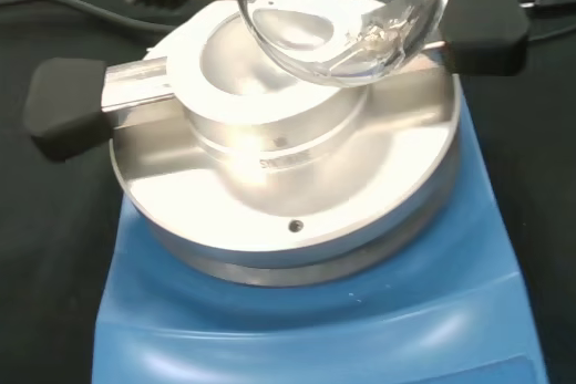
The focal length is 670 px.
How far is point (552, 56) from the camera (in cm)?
39.2
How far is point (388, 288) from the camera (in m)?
0.248
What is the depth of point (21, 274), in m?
0.352
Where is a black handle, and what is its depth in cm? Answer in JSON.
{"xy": [68, 124], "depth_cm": 25.3}
